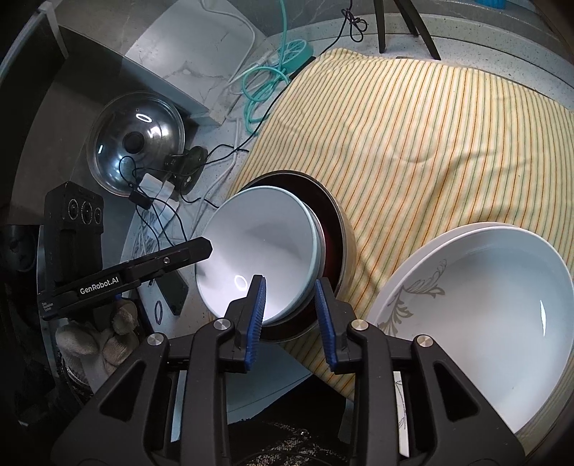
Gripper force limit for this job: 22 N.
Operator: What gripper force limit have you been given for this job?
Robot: The gripper force limit for this job is 22 N.
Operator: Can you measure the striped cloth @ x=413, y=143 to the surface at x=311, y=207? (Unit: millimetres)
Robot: 136 mm
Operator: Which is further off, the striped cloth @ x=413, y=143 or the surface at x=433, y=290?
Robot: the striped cloth @ x=413, y=143
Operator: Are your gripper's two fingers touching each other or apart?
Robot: Your question is about my two gripper fingers, and they are apart.
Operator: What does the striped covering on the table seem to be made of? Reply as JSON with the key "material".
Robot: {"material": "fabric"}
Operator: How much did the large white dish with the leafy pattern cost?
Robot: Can't tell from a photo.
